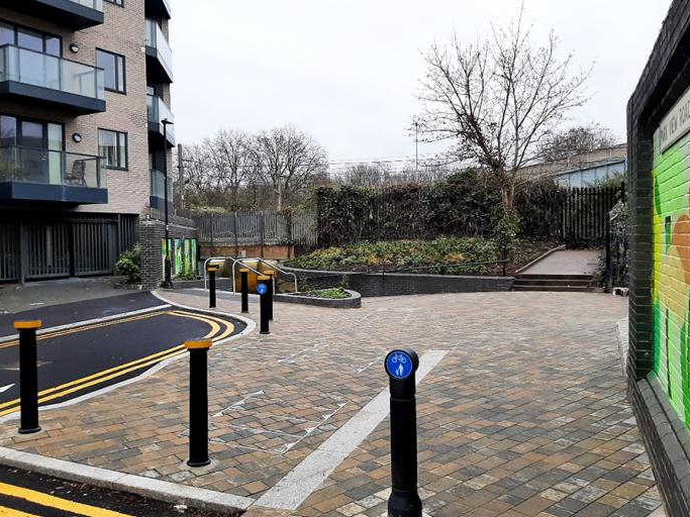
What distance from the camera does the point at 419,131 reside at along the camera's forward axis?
2450 cm

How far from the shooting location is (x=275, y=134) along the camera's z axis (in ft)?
185

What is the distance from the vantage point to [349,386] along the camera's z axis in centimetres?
676

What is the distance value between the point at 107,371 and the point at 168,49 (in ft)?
85.2

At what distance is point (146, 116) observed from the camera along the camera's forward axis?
25534mm

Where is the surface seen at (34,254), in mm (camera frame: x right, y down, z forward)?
(-10856, -124, 20896)

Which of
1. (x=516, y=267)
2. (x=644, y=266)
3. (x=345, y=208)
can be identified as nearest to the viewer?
(x=644, y=266)

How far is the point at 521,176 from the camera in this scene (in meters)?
26.5

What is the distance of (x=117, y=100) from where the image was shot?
24138 mm

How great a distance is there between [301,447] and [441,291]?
14674 millimetres

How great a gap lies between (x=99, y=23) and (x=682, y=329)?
23.4 meters

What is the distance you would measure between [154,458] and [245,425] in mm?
990

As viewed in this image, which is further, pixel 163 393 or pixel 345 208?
pixel 345 208

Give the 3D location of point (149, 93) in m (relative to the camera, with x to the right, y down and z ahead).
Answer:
(-9.65, -8.14, 29.33)

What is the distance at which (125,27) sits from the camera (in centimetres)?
2462

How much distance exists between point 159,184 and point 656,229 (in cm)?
2456

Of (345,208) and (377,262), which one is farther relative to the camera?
(345,208)

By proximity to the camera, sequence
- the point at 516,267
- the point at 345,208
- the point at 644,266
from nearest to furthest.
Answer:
1. the point at 644,266
2. the point at 516,267
3. the point at 345,208

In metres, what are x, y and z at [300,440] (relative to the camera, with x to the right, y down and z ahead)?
(-0.38, 1.55, 5.04)

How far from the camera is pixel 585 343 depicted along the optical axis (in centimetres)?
875

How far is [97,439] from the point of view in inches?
201

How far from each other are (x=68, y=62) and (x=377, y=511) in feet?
69.5

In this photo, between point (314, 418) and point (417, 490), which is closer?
point (417, 490)
